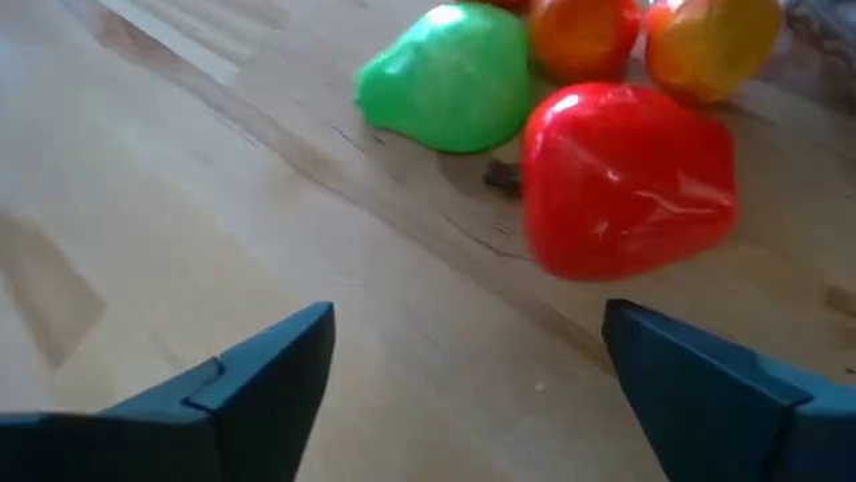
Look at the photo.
How wide should I open the fingers to get around the red fruit at pixel [631, 200]? Give it in millimetres.
Answer: 51 mm
Give me the range from the camera to the red fruit at pixel [631, 200]. Give it in millimetres.
Answer: 104 mm
